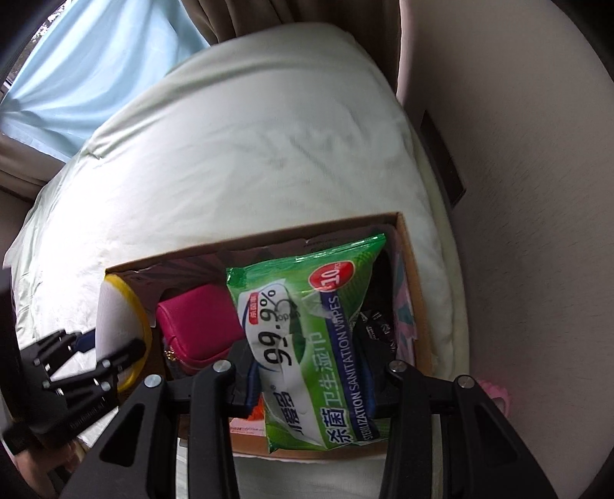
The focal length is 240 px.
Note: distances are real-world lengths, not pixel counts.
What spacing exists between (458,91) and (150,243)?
56.3 centimetres

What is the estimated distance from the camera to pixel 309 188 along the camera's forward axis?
0.24 m

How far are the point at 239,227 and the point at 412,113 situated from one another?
560 mm

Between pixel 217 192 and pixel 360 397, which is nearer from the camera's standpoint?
pixel 360 397

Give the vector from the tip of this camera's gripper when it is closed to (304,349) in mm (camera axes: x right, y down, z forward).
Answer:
(-2, -8, -57)

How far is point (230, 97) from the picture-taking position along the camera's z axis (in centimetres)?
30.9

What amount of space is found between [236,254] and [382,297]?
0.385 ft

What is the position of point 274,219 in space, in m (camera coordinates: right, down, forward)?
(-0.036, -0.044, 0.246)

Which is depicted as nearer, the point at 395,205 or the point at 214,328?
the point at 214,328

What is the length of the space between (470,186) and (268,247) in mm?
389

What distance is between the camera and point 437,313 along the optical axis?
0.19m

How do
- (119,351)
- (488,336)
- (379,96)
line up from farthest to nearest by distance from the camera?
(488,336), (379,96), (119,351)

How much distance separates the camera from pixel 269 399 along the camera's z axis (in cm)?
7.5

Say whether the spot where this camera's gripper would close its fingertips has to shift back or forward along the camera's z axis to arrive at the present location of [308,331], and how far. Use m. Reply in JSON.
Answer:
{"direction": "back", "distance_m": 0.057}

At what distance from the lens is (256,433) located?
0.473 ft

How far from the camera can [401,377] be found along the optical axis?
6.8 cm

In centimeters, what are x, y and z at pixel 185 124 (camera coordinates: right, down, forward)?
(-21.7, -24.2, 32.3)

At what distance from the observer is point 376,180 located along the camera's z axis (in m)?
0.23

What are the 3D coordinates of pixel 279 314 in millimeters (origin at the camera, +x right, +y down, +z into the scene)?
(-10, 18, 77)

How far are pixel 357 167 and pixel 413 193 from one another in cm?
6.6

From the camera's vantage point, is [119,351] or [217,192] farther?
[217,192]

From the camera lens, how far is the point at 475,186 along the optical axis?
319 millimetres

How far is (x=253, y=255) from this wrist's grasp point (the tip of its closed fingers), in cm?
6.7

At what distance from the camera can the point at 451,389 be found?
2.54 inches

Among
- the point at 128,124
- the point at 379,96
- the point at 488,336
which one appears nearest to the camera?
the point at 379,96

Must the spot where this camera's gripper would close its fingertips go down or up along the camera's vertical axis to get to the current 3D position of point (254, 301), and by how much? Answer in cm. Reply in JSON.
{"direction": "up", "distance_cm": 2.3}

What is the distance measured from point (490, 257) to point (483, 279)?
0.167ft
